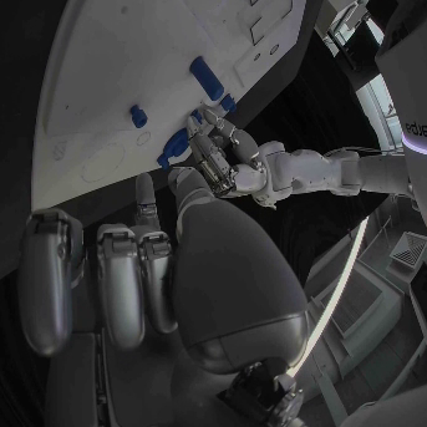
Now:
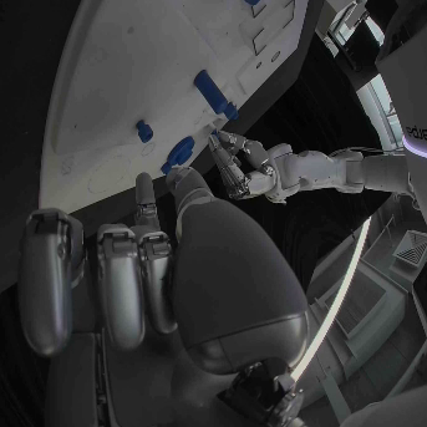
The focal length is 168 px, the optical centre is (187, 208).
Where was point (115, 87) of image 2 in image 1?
[108, 68]
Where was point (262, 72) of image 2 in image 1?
[260, 65]
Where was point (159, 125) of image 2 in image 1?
[154, 112]
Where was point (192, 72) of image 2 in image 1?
[188, 58]
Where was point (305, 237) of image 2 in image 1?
[302, 235]
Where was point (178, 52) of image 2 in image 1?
[173, 36]
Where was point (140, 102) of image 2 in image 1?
[134, 86]
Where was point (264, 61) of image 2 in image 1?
[262, 53]
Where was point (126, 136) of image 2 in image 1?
[120, 121]
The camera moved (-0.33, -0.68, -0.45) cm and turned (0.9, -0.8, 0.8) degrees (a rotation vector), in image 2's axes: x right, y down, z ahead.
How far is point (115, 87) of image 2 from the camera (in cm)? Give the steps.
In image 1: (108, 68)
Lens distortion: too large to triangulate
Depth ≈ 9.3 cm
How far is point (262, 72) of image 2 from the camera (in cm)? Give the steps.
In image 1: (260, 65)
Lens distortion: too large to triangulate
Depth ≈ 25.9 cm
